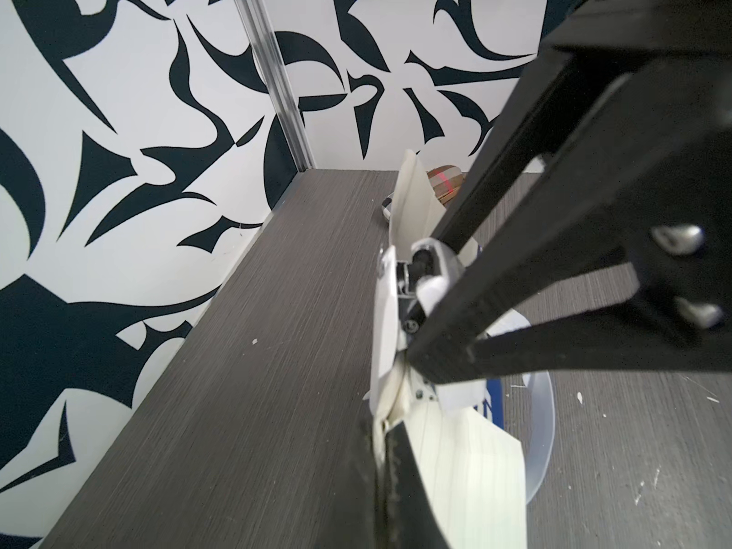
closer to camera (pixel x=239, y=393 vs pixel x=385, y=70) = pixel x=239, y=393
which farther pixel x=16, y=321 or pixel x=278, y=322 = pixel x=278, y=322
pixel x=690, y=81 camera depth (metres) = 0.043
pixel x=31, y=28 depth (metres) = 0.294
pixel x=239, y=393 ↔ pixel x=385, y=70 distance (metres) = 0.549
depth to pixel x=307, y=347 (metres) = 0.407
